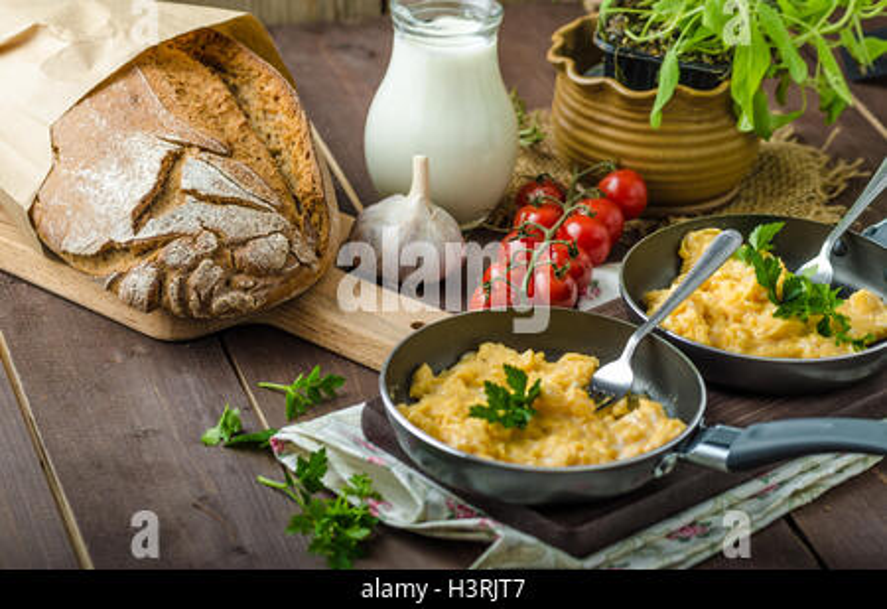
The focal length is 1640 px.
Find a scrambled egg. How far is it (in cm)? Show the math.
Pixel: (550, 420)
Edge pixels: (410, 393), (682, 430)
Apparent size = sqrt((682 - 410)^2 + (430 - 393)^2) = 275 px
True size: about 14.4 cm
Depth = focal length * true size / apparent size = 1640 * 14.4 / 275 = 85.9 cm
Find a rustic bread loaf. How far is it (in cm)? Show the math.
Pixel: (190, 184)
Edge pixels: (52, 133), (336, 239)
Apparent size = sqrt((336 - 52)^2 + (239 - 133)^2) = 303 px
True size: about 18.5 cm
Depth = focal length * true size / apparent size = 1640 * 18.5 / 303 = 100.1 cm
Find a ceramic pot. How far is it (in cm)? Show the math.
Pixel: (629, 136)
Edge pixels: (548, 60), (738, 184)
Apparent size = sqrt((738 - 548)^2 + (184 - 60)^2) = 227 px
True size: about 16.1 cm
Depth = focal length * true size / apparent size = 1640 * 16.1 / 227 = 116.3 cm
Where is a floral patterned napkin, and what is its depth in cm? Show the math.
Pixel: (533, 552)
Edge pixels: (278, 458), (864, 470)
Apparent size = sqrt((864 - 278)^2 + (470 - 458)^2) = 586 px
True size: about 30.9 cm
Depth = focal length * true size / apparent size = 1640 * 30.9 / 586 = 86.5 cm
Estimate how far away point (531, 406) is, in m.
0.860
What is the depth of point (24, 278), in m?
1.066
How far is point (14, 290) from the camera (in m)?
1.056
